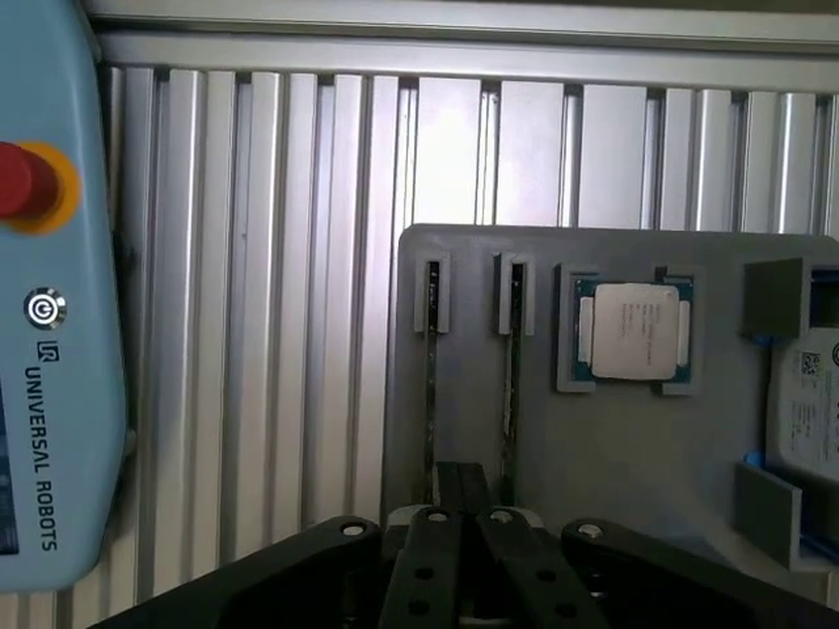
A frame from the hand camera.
(1) Which direction, right or left, is a sideways-moving arm going if it passes over the square silver processor chip located at x=636, y=315 before the red button located at x=30, y=189?
Solution: left
(2) Putting the red button located at x=30, y=189 and the square silver processor chip located at x=636, y=315 in a lunchbox without changing their sideways order in the image, on which side does the square silver processor chip located at x=636, y=315 end up: left or right?
Solution: right
